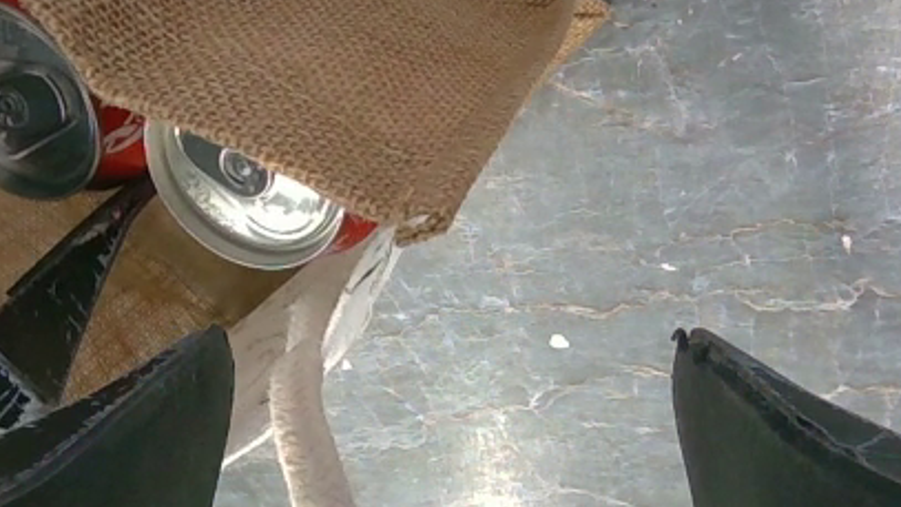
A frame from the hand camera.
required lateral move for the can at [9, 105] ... Left.
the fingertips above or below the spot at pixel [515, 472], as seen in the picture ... Above.
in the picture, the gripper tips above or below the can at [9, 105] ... Below.
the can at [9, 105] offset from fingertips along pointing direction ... 83 millimetres.
